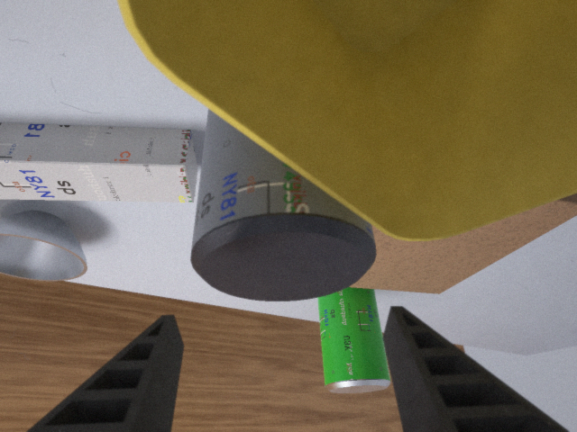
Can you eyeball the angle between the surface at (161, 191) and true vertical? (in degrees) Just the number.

90

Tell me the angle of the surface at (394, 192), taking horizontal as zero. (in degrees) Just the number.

90

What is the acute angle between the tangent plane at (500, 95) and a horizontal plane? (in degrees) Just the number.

90

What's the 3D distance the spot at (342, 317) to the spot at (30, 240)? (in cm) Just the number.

29.8

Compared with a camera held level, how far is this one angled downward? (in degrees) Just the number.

33

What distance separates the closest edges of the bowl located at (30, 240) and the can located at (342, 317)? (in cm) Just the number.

23.3

